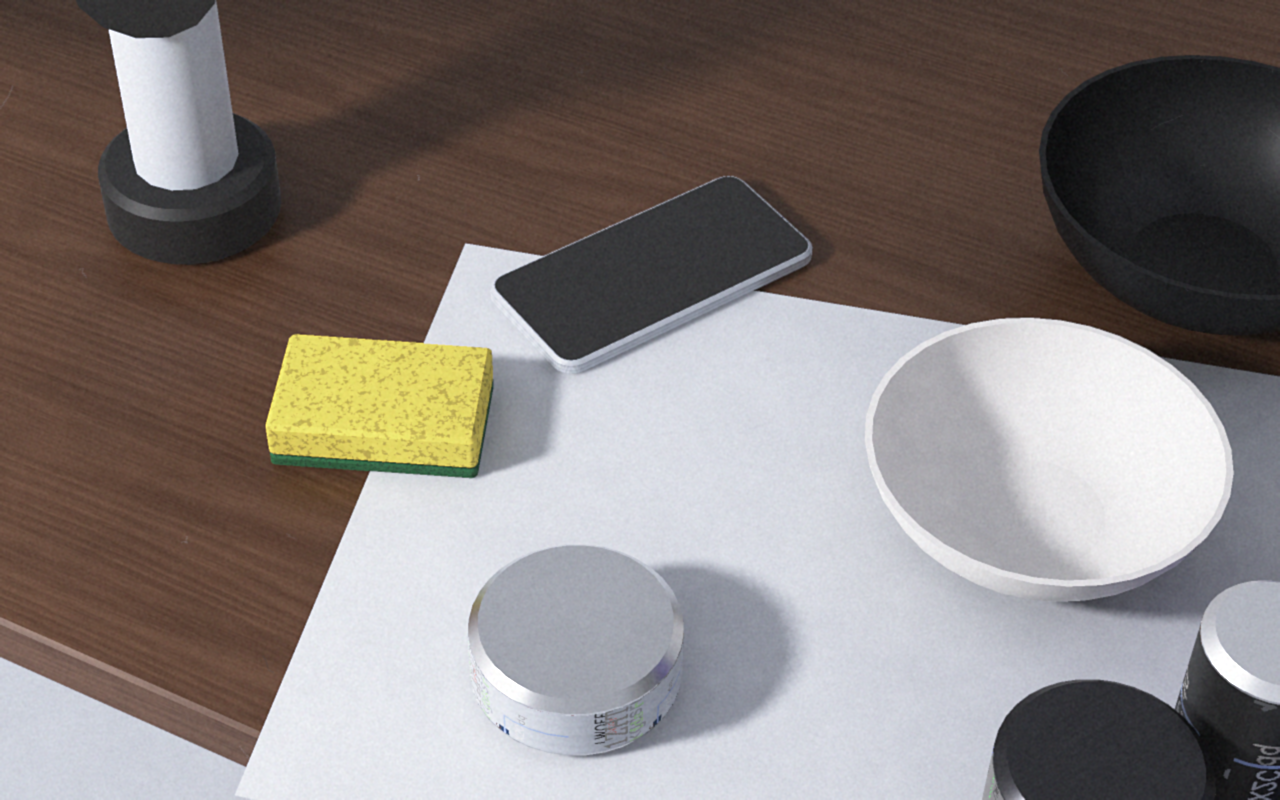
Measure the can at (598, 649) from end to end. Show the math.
Physical size ≈ 8.3 cm
Edge pixels: (468, 649), (682, 649)
Apparent size = 682 - 468 = 214 px
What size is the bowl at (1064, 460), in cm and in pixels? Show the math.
Physical size ≈ 15.0 cm
Edge pixels: (869, 460), (1231, 460)
Apparent size = 1231 - 869 = 362 px
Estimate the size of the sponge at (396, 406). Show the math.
Physical size ≈ 9.4 cm
Edge pixels: (273, 398), (488, 413)
Apparent size = sqrt((488 - 273)^2 + (413 - 398)^2) = 216 px
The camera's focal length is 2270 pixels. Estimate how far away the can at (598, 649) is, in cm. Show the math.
Depth = focal length * physical size / apparent size = 2270 * 8.3 / 214 = 88.0 cm
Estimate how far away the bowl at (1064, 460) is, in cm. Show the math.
Depth = focal length * physical size / apparent size = 2270 * 15.0 / 362 = 94.1 cm
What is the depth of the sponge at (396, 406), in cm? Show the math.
Depth = focal length * physical size / apparent size = 2270 * 9.4 / 216 = 98.8 cm
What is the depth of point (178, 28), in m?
0.987
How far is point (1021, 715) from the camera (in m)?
0.768
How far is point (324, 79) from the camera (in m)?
1.182
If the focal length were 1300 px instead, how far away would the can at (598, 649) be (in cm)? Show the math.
Depth = focal length * physical size / apparent size = 1300 * 8.3 / 214 = 50.4 cm
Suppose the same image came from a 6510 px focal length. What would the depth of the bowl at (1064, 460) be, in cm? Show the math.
Depth = focal length * physical size / apparent size = 6510 * 15.0 / 362 = 269.8 cm
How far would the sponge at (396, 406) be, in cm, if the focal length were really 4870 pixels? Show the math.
Depth = focal length * physical size / apparent size = 4870 * 9.4 / 216 = 211.9 cm
